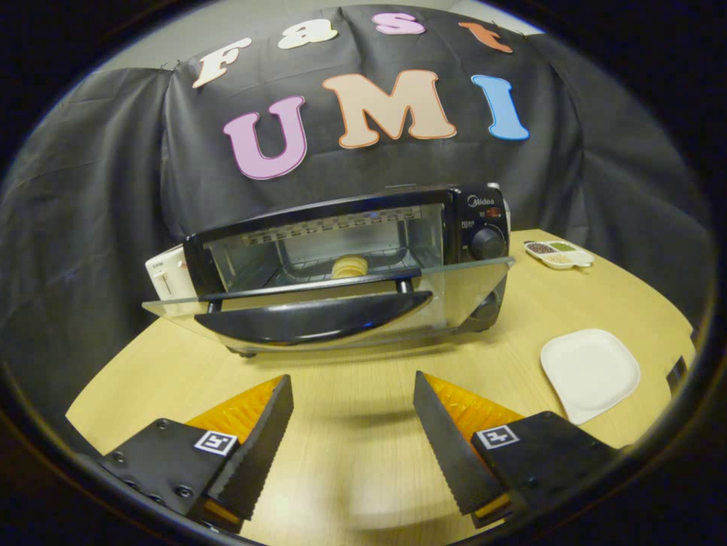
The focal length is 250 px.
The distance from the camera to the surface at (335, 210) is 22.4 cm.
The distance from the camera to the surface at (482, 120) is 57.9 cm.
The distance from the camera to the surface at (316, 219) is 22.6 cm.
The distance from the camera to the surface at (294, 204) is 75.0 cm.
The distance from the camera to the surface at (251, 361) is 30.8 cm.
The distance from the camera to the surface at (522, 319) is 31.7 cm.
